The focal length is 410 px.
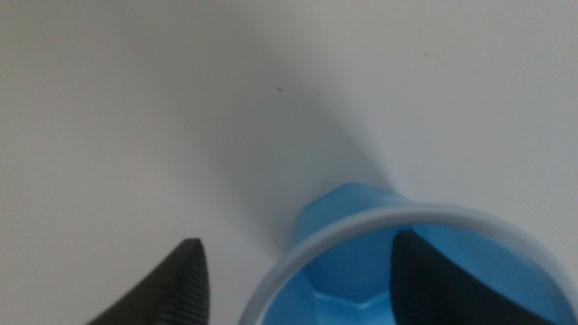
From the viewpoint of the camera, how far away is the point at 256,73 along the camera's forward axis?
0.145 m

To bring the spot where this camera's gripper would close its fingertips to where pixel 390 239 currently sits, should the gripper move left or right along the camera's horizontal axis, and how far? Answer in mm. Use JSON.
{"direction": "right", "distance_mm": 33}

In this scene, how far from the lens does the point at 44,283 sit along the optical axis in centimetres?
15.2

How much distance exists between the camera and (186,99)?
14.6 cm

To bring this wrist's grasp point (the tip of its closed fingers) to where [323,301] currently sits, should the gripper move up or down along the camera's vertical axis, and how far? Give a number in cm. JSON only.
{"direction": "down", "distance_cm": 2.1}

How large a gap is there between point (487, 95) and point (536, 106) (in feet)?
0.060

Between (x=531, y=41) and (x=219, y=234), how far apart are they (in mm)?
130

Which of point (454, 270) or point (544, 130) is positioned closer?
point (454, 270)

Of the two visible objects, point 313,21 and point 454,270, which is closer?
point 454,270

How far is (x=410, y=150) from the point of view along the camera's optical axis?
14.7cm

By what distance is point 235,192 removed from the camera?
0.489ft

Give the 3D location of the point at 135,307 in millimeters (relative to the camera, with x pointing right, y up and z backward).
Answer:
(-30, -29, -82)

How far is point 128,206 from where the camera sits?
150 mm

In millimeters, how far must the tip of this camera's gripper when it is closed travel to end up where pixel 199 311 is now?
31

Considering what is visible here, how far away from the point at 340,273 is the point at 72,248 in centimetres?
9.9

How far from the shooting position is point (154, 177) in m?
0.149

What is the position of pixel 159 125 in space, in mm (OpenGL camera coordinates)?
(-46, 13, -147)

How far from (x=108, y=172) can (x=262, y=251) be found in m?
0.062

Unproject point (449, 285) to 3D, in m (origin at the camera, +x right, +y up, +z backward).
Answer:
(0.034, -0.026, -0.086)

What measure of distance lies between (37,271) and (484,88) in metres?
0.175

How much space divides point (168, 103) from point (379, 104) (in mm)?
75

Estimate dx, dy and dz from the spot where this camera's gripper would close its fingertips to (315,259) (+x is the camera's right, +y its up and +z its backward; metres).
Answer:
(0.006, -0.005, -0.031)

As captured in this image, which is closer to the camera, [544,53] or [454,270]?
[454,270]

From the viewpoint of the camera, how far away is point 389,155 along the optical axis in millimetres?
147

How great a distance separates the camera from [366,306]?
0.500 ft
